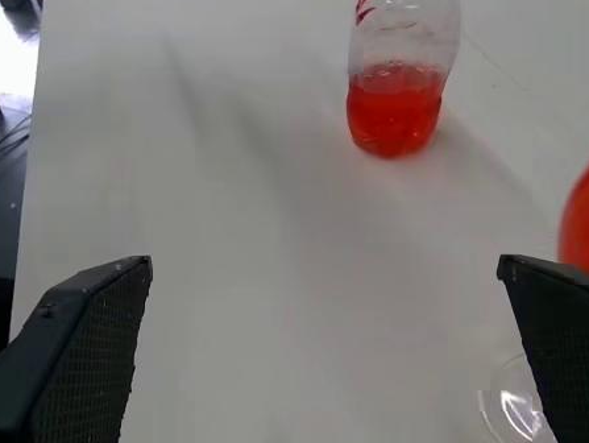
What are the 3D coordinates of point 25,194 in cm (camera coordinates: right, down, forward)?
(-19.0, -1.9, 35.9)

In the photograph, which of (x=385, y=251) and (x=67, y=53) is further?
(x=67, y=53)

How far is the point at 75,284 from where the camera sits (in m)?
0.081

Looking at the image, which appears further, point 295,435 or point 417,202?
point 417,202

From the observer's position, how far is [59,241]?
33.2 centimetres

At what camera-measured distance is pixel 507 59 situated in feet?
1.484

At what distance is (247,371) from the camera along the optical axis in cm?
26.6

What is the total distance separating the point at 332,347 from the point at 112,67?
33.4 centimetres

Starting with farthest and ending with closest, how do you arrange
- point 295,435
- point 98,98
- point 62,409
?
point 98,98
point 295,435
point 62,409

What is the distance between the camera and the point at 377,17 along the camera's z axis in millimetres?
314

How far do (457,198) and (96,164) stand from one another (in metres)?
0.258

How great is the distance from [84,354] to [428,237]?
0.282m

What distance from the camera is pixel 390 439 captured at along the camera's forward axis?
0.243 metres

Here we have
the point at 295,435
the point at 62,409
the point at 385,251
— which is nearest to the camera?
the point at 62,409

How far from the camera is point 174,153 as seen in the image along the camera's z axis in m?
0.385

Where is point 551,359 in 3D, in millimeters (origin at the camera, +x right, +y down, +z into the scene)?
(43, 23, 88)

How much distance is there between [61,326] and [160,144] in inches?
13.38

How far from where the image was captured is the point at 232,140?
1.288 feet

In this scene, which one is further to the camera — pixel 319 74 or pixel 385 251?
pixel 319 74

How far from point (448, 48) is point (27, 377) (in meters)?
0.322

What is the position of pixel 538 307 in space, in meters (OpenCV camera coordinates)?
(0.043, 0.015, 0.093)

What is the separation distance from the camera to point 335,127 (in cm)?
40.0
